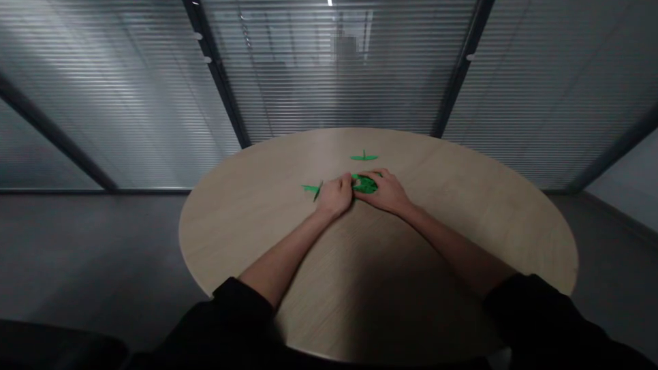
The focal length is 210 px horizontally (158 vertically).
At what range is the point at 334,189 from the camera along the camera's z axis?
1.386 ft

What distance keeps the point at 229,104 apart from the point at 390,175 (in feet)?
3.24

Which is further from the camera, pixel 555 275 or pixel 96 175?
pixel 96 175

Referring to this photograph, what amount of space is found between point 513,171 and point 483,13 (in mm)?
838

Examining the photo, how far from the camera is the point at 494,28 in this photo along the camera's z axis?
735 millimetres

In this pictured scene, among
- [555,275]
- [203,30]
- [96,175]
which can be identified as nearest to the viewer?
[555,275]

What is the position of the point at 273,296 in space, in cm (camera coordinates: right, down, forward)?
(-6.9, 18.4, 30.2)

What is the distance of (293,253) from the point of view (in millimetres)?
336

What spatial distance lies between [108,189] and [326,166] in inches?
79.11

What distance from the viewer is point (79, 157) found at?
2117 mm

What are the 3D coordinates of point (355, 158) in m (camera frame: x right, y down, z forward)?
(0.085, -0.113, 0.651)

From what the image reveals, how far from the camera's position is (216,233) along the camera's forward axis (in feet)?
1.39

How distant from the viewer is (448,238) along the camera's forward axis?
1.148 ft

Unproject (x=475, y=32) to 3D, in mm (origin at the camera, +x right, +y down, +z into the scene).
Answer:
(597, -822, 738)

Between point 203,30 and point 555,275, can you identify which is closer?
point 555,275

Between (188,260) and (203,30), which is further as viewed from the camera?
(203,30)

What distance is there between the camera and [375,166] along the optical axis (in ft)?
2.03

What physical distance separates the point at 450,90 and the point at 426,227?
1015 mm

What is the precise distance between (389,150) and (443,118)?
64.0cm

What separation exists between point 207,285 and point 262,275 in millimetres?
108

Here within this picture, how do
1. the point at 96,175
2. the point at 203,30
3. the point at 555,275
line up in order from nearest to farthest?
the point at 555,275, the point at 203,30, the point at 96,175

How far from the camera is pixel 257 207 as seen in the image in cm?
47.7

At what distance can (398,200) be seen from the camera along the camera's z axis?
0.42m
